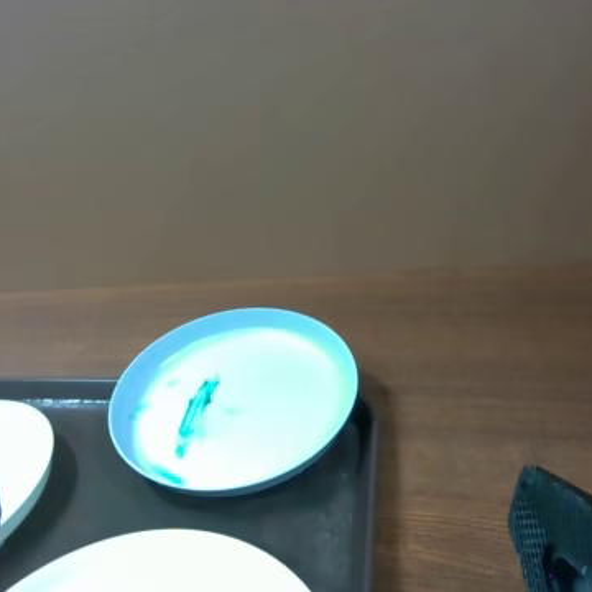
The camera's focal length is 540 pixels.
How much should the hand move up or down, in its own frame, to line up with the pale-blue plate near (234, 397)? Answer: Down 6.7 in.
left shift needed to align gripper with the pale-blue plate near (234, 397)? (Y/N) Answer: Y.
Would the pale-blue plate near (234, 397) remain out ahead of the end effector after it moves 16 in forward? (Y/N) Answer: N.
